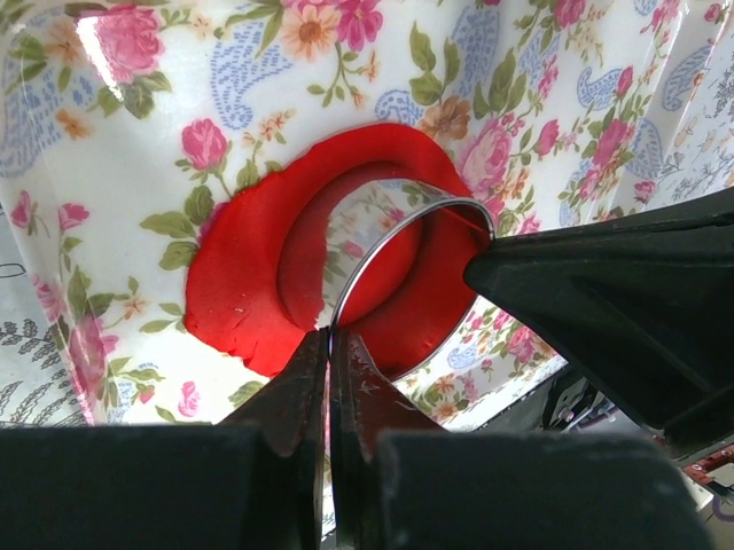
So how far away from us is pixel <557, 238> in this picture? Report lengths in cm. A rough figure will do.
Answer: It's roughly 16 centimetres from the lens.
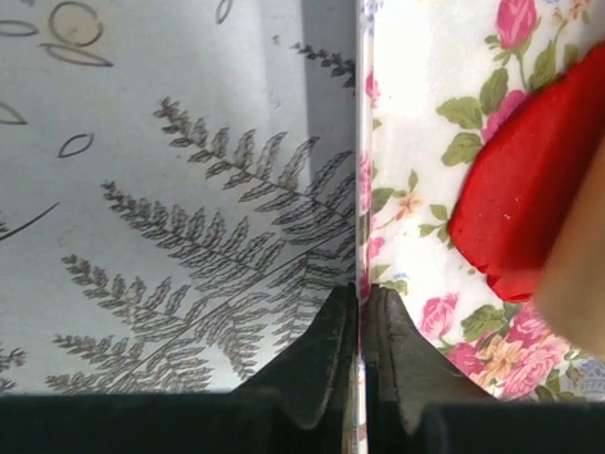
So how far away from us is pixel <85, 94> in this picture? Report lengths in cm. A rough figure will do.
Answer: It's roughly 10 centimetres from the lens.
